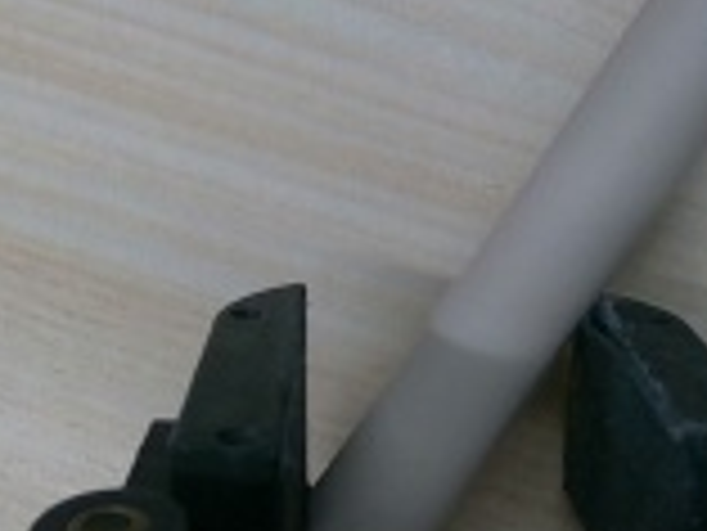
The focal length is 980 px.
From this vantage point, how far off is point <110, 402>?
12.7 cm
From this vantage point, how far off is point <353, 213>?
12.3 cm
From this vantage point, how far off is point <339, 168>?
12.4 cm
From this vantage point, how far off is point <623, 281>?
11.6 cm
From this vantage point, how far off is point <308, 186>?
12.5 cm
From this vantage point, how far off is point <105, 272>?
12.9 cm
